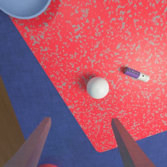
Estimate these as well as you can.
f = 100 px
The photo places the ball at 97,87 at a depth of 181 mm.
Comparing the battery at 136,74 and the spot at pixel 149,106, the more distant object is the spot at pixel 149,106.
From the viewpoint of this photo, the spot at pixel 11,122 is 1355 mm away.
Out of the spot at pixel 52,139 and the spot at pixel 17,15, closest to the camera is the spot at pixel 17,15.
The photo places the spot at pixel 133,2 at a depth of 172 mm.
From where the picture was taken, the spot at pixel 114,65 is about 208 mm away.
